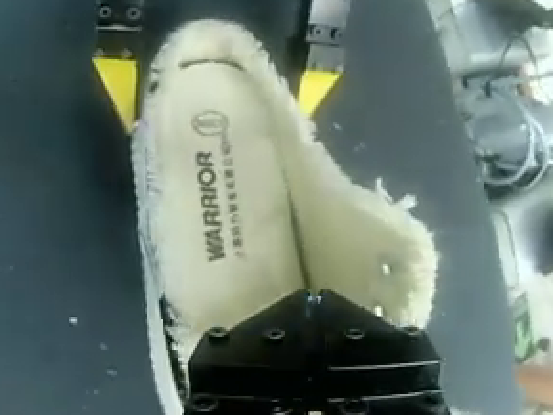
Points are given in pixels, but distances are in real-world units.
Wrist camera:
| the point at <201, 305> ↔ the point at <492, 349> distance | 23 centimeters |
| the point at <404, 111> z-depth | 25 centimeters |
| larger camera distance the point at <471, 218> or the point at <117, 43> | the point at <471, 218> |
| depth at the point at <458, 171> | 26 centimeters |
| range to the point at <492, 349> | 27 centimeters |
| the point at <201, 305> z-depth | 19 centimeters |
